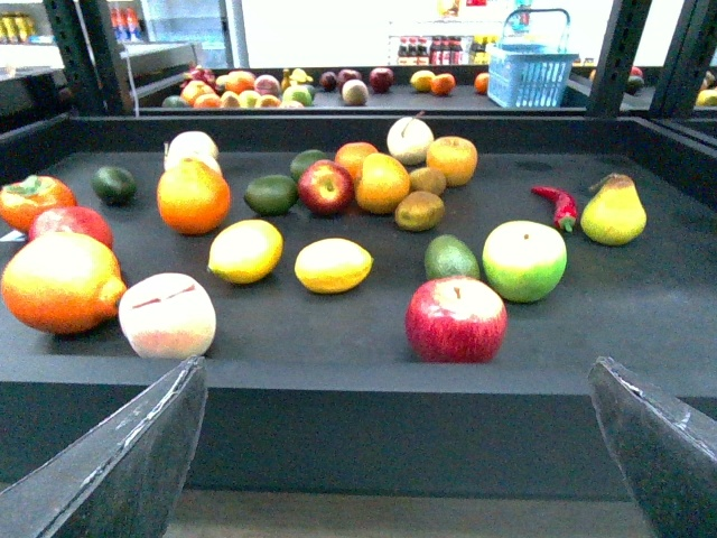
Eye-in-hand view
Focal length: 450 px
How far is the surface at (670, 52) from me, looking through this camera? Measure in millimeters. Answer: around 1280 mm
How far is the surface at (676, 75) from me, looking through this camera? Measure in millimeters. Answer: around 1273 mm
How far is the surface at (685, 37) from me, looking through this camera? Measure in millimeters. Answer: around 1229 mm
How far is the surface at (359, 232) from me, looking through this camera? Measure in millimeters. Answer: around 628 mm
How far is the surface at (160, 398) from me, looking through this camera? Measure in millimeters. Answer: around 81 mm
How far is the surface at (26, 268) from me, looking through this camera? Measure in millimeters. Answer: around 382 mm
